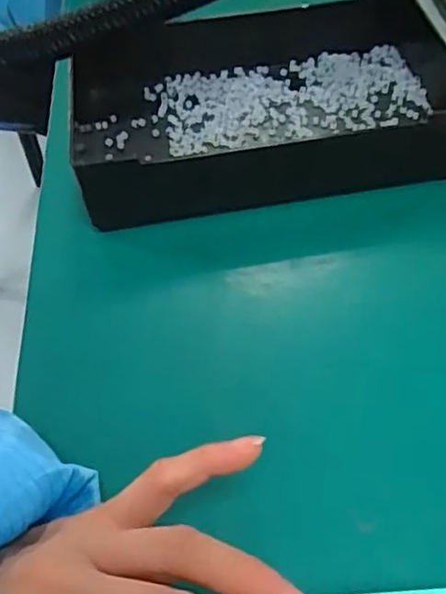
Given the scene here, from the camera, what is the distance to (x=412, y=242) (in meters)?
0.384

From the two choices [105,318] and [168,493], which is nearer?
[168,493]

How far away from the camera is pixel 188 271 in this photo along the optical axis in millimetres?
396

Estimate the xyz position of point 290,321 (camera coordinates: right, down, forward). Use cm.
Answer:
(4.0, 1.4, 36.9)

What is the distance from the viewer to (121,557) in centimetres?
20.9

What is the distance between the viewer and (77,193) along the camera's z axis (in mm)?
386

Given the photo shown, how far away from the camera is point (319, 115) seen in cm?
46.4

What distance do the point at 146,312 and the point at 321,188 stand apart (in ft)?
0.446

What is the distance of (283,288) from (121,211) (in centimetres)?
11.7

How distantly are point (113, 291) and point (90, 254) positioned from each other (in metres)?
0.028

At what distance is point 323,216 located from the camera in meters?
0.410

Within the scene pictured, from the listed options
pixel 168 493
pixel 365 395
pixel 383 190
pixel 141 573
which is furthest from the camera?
pixel 383 190

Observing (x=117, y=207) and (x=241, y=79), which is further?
(x=241, y=79)

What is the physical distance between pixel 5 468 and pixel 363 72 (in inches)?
15.45

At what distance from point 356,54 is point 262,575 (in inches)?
16.35

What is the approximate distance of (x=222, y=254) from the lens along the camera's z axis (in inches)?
15.75

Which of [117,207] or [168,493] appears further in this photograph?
[117,207]

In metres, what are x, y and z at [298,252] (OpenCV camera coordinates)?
(0.048, -0.028, 0.395)

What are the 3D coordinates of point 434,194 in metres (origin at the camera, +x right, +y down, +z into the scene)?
(0.142, -0.069, 0.415)

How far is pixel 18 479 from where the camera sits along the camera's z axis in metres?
0.250

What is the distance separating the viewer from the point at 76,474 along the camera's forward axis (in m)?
0.268

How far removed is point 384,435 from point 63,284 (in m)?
0.214

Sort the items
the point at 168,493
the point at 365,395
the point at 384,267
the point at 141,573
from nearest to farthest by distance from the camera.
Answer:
the point at 141,573 → the point at 168,493 → the point at 365,395 → the point at 384,267
